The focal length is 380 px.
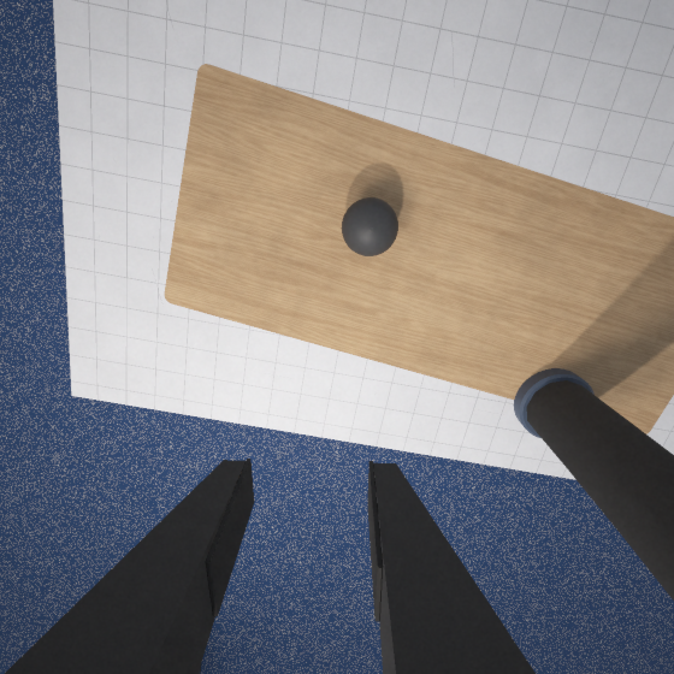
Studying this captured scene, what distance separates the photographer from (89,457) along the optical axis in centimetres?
130.7

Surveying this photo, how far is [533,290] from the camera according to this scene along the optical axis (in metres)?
0.44

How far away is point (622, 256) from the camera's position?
425mm

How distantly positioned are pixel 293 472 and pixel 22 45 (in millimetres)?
1375

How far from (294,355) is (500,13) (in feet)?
1.31

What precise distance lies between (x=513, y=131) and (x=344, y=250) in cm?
20.7

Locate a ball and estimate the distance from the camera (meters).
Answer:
(370, 226), 0.364 meters

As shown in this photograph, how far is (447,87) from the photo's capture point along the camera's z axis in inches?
14.82

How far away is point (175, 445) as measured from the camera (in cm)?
128.5

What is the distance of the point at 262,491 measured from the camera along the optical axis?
4.388 ft

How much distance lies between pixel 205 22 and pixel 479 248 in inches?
13.86

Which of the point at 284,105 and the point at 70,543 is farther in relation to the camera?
the point at 70,543

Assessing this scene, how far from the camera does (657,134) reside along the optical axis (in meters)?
0.39

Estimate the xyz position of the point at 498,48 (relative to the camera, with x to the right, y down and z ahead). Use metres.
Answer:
(0.154, -0.275, 0.366)

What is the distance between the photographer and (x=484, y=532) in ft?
4.51

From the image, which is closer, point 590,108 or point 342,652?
point 590,108

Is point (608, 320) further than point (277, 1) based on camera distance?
Yes

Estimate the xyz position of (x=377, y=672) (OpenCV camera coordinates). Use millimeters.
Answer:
(171, 1420, 1624)
